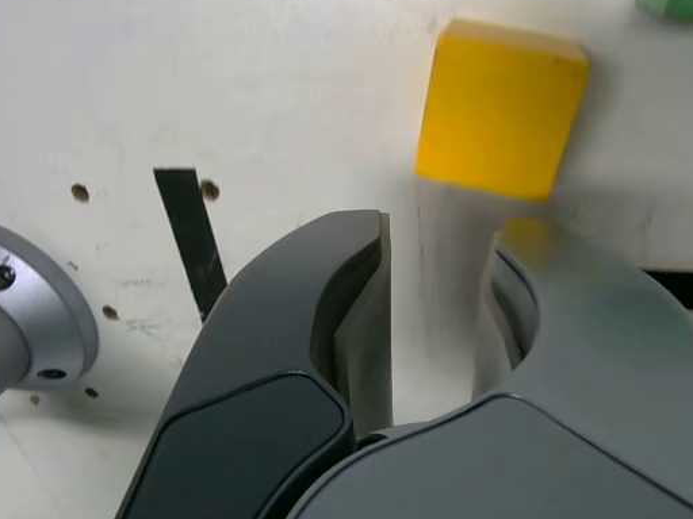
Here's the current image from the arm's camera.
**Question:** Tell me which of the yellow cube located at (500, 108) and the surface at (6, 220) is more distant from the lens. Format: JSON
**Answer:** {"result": "surface at (6, 220)"}

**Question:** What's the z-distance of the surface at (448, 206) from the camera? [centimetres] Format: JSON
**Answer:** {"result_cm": 20.4}

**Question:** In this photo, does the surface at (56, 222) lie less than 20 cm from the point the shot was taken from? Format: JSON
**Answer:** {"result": false}

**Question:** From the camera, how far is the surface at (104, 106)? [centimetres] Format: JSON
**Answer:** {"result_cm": 21.9}

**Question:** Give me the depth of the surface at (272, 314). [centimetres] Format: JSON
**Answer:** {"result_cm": 8.8}

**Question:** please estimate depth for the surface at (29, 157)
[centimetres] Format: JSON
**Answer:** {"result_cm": 24.1}

